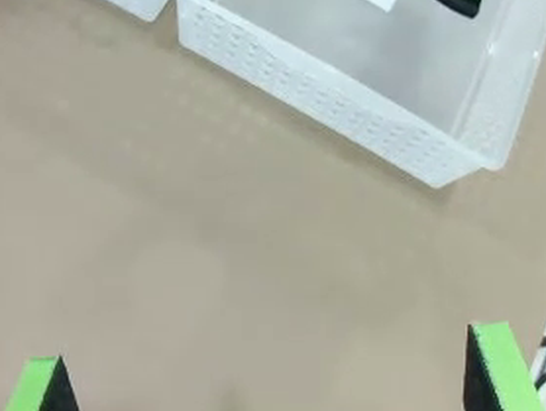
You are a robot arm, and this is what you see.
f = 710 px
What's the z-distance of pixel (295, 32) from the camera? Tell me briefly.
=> Looking through the camera, pixel (295, 32) is about 0.462 m away.
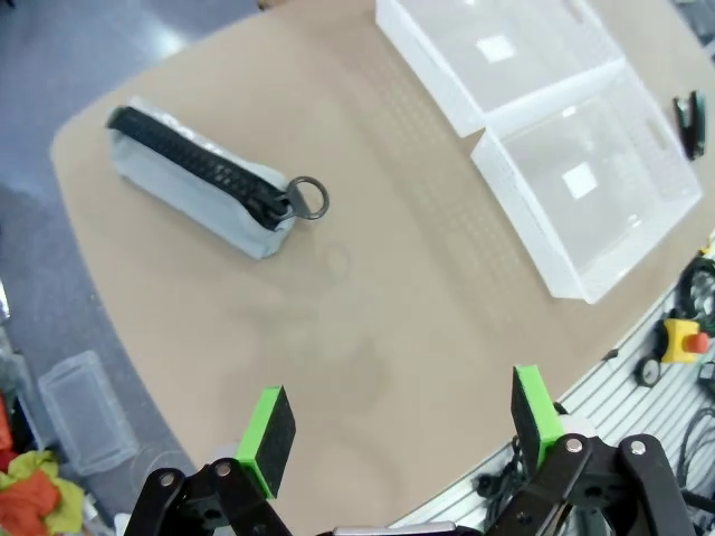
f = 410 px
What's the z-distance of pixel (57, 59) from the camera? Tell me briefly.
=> Looking through the camera, pixel (57, 59) is about 1.283 m away.
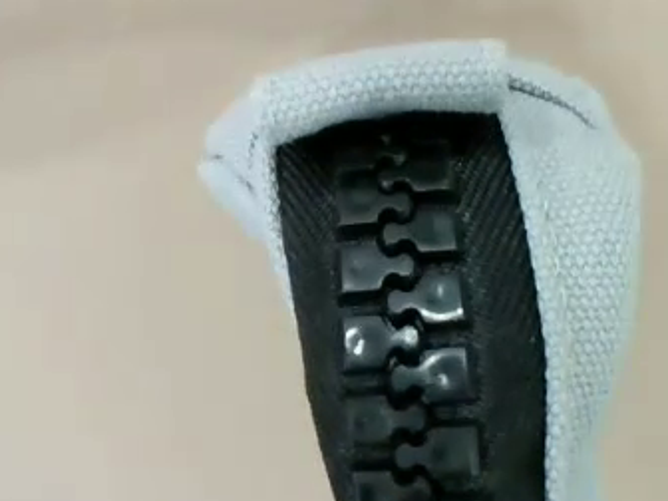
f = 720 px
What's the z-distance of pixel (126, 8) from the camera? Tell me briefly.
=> Looking through the camera, pixel (126, 8) is about 0.288 m away.
